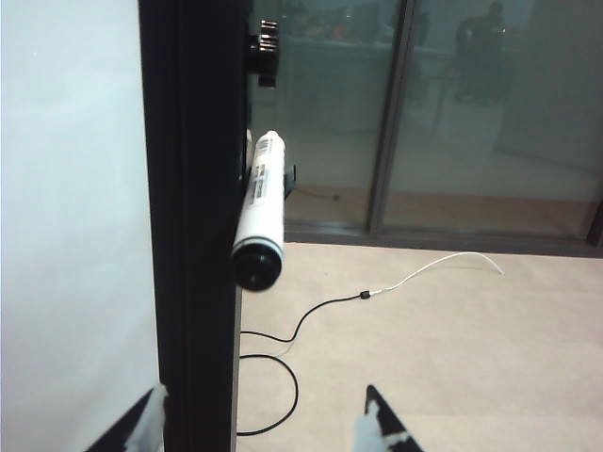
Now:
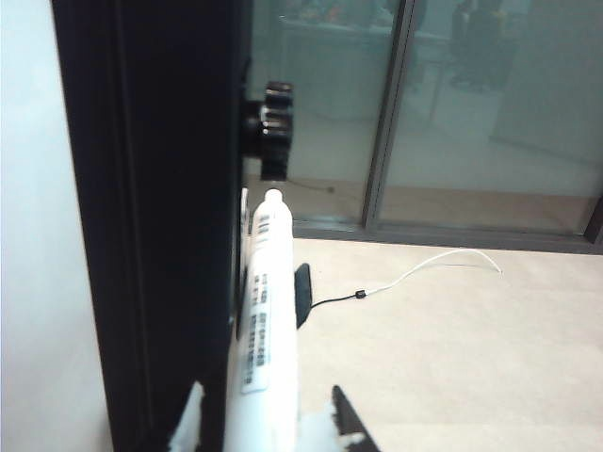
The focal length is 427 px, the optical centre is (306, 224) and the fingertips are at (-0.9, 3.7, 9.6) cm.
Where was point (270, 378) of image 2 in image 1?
[264, 202]
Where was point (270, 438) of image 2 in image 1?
[263, 224]
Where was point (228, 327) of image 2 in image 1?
[238, 185]
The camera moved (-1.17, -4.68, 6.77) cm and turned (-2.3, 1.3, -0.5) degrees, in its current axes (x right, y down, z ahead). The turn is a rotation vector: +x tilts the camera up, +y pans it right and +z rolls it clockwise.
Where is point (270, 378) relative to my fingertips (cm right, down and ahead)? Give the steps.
Match in image 1: (264, 202)
Lens distortion: small
With the camera's turn undone = (264, 202) rotated by (2.3, -1.3, 0.5) degrees = (254, 184)
Disparity in y = 184 - 378 = -194 px
Pixels from centre = 184 - 224 = -40 px
Depth = (focal length · move down - pixels from centre · move ahead) / disparity = (427 · (-4.68) - (-40) · 6.77) / (-194) = (-1998.36 - (-270.8)) / (-194) = -1727.56 / (-194) = 8.9 cm
Right of the camera = (x - centre x) · depth / focal length = (270 - 306) · 8.9 / 427 = -0.8 cm
Down from the camera = (y - centre y) · depth / focal length = (378 - 224) · 8.9 / 427 = 3.2 cm
From the fingertips = (right, down, depth) - fingertips = (-0.8, 3.2, 8.9) - (-0.9, 3.7, 9.6) = (0.1, -0.5, -0.7) cm
Would the fingertips close on that exact spot? yes
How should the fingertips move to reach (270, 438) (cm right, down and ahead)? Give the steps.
Match in image 1: (263, 224)
Lens distortion: small
With the camera's turn undone = (263, 224) rotated by (2.3, -1.3, 0.5) degrees = (253, 206)
Disparity in y = 206 - 438 = -232 px
Pixels from centre = 206 - 224 = -18 px
Depth = (focal length · move down - pixels from centre · move ahead) / disparity = (427 · (-4.68) - (-18) · 6.77) / (-232) = (-1998.36 - (-121.86)) / (-232) = -1876.5 / (-232) = 8.1 cm
Right of the camera = (x - centre x) · depth / focal length = (270 - 306) · 8.1 / 427 = -0.7 cm
Down from the camera = (y - centre y) · depth / focal length = (438 - 224) · 8.1 / 427 = 4.1 cm
From the fingertips = (right, down, depth) - fingertips = (-0.7, 4.1, 8.1) - (-0.9, 3.7, 9.6) = (0.2, 0.4, -1.5) cm
Would the fingertips close on that exact spot? yes
